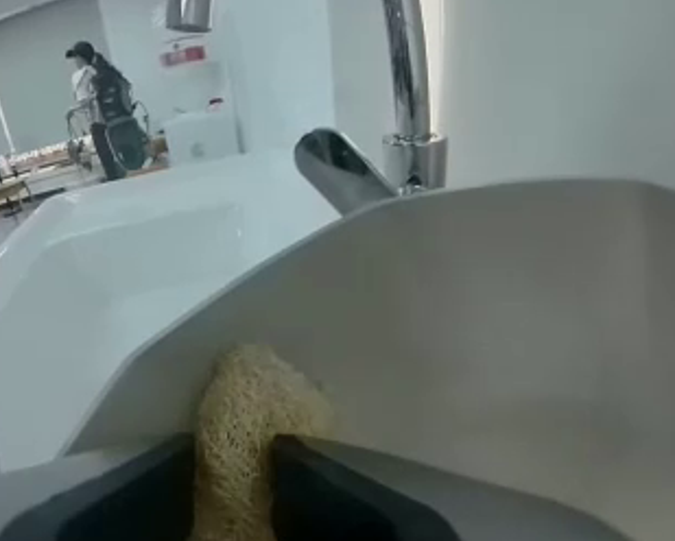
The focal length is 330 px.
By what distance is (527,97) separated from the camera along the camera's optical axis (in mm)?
338

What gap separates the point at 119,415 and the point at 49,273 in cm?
39.4

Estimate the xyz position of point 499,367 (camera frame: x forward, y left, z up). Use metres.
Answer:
(0.147, -0.073, -0.042)

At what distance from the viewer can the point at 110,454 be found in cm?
6.8

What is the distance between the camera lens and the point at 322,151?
0.161m

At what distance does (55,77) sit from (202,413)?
435.0 centimetres

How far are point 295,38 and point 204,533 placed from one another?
0.633 m

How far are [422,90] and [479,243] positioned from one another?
114mm

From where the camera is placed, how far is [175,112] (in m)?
1.183

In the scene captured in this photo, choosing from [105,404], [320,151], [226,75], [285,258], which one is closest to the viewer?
[105,404]

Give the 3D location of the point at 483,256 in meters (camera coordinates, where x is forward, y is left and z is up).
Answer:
(0.148, -0.064, 0.006)

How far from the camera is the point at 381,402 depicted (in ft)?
0.471

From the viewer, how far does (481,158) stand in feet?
1.394

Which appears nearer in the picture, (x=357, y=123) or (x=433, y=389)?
(x=433, y=389)

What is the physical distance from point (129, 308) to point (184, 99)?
1.112 meters

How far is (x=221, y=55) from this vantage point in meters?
1.095

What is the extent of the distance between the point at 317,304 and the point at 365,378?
0.129 feet

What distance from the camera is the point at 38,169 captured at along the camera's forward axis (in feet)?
8.347

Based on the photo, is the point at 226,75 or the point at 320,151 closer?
the point at 320,151

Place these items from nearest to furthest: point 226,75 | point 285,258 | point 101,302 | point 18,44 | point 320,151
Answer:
point 285,258, point 320,151, point 101,302, point 226,75, point 18,44

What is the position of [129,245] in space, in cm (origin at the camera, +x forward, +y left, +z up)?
(41.3, 29.6, 3.8)

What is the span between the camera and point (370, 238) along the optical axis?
146mm

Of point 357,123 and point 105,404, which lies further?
point 357,123
